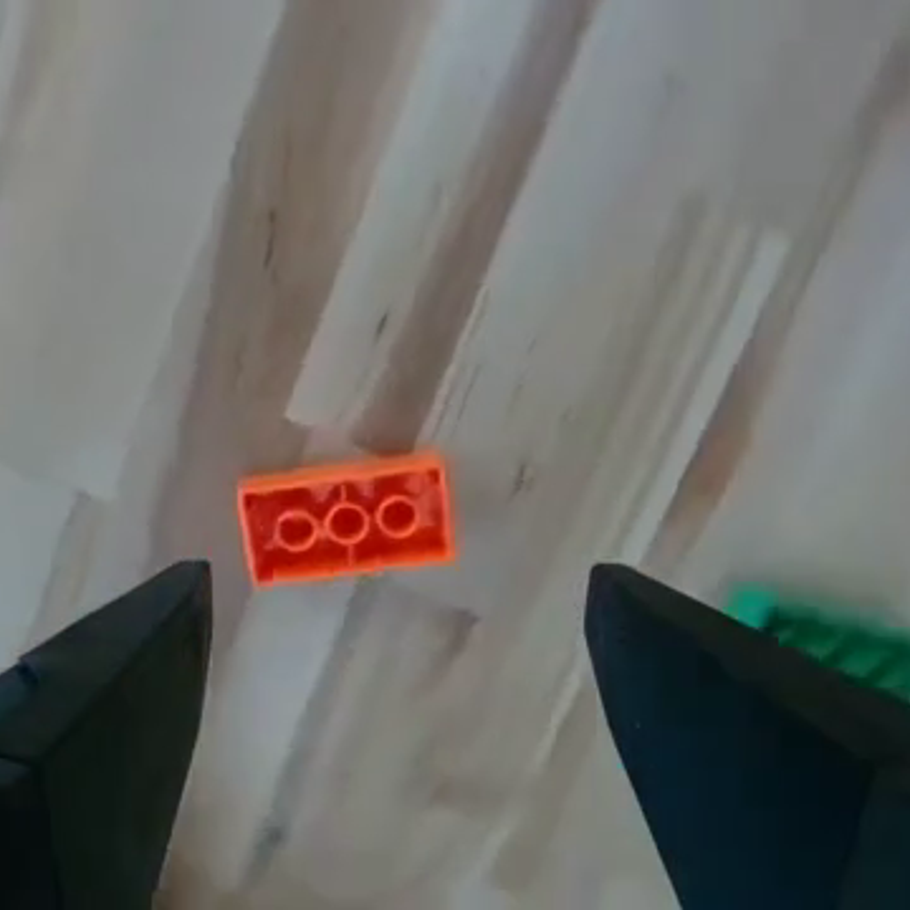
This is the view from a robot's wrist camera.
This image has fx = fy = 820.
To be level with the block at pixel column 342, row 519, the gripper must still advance 145 millimetres.
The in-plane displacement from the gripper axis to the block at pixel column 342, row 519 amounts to 10 millimetres left and 51 millimetres down.
